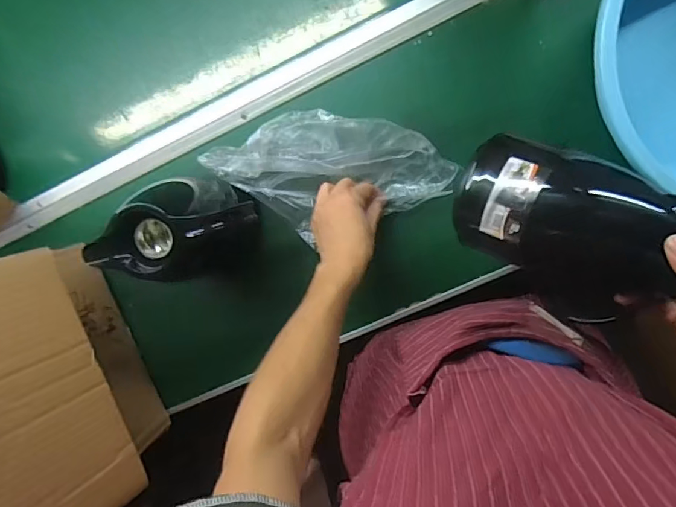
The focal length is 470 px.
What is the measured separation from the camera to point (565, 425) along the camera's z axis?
308 millimetres

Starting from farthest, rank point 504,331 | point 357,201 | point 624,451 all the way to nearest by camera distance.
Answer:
point 357,201
point 504,331
point 624,451

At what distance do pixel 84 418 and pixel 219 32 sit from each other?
50.1 centimetres

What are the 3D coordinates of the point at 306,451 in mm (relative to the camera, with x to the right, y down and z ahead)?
(-25, 165, 393)

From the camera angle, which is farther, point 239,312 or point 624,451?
point 239,312

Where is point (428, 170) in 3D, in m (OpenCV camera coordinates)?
(0.120, -0.110, 0.615)

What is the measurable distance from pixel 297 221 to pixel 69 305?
11.21 inches

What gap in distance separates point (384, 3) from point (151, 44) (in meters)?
0.322

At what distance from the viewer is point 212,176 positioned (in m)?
0.600

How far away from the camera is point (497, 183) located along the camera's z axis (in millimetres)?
430

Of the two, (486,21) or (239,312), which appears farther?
(239,312)

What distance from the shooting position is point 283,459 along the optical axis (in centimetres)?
35.1

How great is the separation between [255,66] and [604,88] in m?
0.425

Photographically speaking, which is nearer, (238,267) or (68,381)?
(68,381)

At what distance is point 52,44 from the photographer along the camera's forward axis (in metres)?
0.703

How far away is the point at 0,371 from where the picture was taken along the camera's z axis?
0.467 meters

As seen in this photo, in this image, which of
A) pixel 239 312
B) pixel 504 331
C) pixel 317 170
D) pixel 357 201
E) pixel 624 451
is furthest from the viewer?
pixel 239 312

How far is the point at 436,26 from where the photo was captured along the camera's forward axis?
586mm

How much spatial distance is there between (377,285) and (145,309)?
34.9 cm

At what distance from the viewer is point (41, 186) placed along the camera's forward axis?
0.737m

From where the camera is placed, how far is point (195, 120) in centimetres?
66.1

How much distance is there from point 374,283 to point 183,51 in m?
0.415

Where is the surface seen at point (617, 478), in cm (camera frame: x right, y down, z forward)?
(15.1, 12.2, 24.7)
